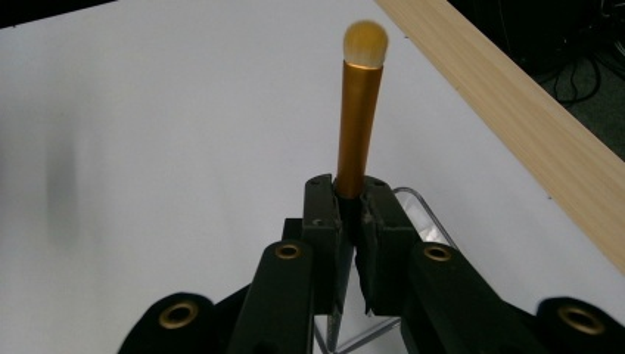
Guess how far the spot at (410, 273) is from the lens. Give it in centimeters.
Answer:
6.8 cm
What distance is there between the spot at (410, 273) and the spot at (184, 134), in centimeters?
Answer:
25.3 cm
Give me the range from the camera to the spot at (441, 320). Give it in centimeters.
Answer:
5.3 cm
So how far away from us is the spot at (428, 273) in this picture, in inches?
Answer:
2.4 in
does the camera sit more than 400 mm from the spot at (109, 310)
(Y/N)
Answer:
N
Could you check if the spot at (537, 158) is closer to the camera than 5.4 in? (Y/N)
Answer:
N
